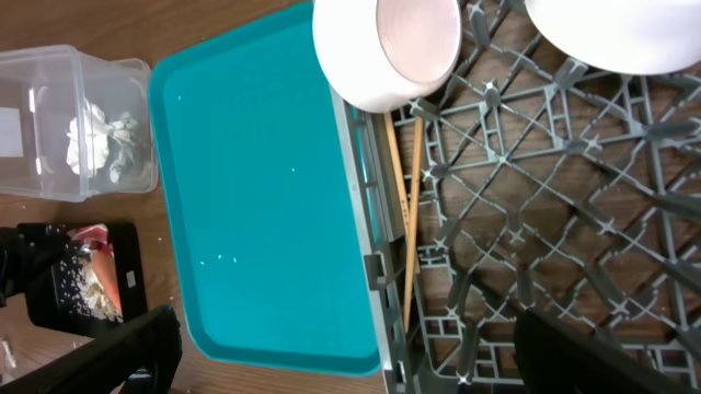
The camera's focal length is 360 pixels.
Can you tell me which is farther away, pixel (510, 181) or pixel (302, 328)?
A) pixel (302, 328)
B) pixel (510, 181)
A
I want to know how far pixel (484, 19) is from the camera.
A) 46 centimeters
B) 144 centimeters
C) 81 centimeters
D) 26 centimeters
D
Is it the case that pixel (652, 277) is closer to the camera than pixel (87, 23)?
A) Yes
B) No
A
